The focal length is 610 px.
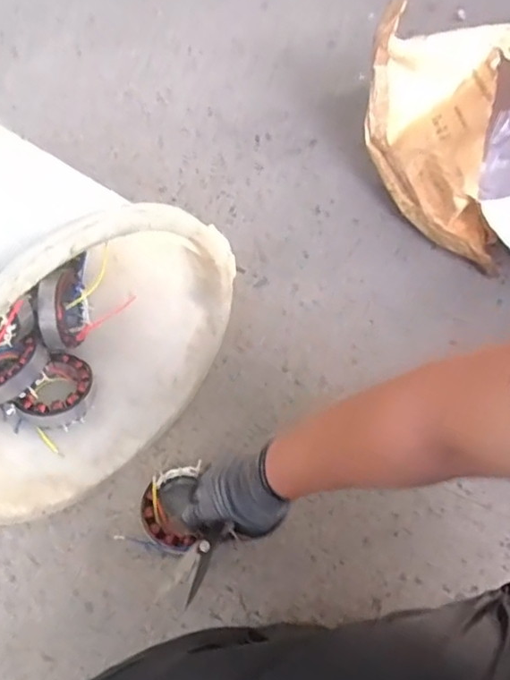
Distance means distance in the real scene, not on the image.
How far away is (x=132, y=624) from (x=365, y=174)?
0.87 metres

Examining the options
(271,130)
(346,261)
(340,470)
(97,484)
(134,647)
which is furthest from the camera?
(271,130)

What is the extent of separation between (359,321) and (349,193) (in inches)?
10.60

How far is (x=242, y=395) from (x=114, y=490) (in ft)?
0.78

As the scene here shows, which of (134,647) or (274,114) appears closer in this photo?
(134,647)

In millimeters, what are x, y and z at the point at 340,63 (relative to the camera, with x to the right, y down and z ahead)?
(188, -616, 1429)

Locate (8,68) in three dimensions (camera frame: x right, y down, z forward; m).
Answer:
(-0.532, -0.581, 1.321)

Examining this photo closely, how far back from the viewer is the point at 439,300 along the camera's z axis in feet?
3.42

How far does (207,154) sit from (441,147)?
0.43m

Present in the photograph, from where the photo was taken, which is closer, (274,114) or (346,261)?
(346,261)

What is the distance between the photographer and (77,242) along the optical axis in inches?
21.46

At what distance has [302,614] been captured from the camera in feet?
2.47

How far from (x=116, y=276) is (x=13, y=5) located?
89.8 cm

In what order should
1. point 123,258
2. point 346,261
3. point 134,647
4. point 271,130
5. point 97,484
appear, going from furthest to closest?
point 271,130
point 346,261
point 123,258
point 97,484
point 134,647

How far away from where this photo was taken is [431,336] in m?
1.02

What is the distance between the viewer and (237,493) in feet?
2.19

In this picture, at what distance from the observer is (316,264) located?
1057 millimetres

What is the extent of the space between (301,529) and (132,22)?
1.19 m

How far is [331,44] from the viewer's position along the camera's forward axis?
145.9 cm

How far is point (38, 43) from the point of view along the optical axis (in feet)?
4.45

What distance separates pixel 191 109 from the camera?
49.53 inches

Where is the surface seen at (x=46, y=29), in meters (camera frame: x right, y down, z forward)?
(-0.468, -0.687, 1.379)

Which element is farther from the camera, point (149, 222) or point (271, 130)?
point (271, 130)
